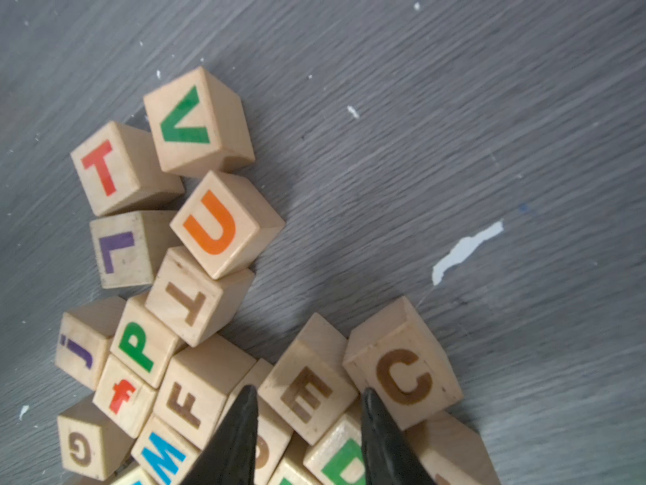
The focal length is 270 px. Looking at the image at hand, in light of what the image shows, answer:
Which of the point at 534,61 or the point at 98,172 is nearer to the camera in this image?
the point at 534,61

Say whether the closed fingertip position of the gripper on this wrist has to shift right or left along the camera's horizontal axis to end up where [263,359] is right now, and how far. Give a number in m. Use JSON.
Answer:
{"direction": "left", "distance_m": 0.031}

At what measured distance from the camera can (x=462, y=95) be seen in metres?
0.104

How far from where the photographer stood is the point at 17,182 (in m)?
0.173

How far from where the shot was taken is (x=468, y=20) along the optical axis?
100mm

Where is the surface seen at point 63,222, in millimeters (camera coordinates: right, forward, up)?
(-160, 167, 11)

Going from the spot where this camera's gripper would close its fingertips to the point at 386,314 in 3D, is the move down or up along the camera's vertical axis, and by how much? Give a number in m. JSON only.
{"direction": "up", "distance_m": 0.024}

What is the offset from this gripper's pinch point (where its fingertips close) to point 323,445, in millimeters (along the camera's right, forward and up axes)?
(0, 8, -21)

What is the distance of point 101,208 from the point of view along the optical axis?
0.120 m

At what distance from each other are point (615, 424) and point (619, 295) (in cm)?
4.7

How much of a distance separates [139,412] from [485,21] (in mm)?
210

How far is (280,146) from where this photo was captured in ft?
0.409

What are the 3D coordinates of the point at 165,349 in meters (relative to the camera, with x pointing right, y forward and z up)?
(-0.068, 0.117, -0.043)

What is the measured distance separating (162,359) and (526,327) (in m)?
0.152

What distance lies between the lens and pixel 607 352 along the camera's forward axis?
10.1 centimetres

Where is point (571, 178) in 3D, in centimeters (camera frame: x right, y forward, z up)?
(9.0, 9.8, 2.1)

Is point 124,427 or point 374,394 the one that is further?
point 124,427

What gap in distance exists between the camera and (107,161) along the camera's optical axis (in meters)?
0.116

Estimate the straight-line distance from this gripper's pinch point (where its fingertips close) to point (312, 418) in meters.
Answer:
0.015

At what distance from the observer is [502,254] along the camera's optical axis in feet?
0.349

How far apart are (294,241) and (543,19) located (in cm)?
12.0

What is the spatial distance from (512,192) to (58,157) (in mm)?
239

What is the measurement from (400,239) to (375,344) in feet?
0.139

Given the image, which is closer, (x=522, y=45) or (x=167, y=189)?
(x=522, y=45)

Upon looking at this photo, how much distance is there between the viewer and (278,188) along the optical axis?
0.127 m
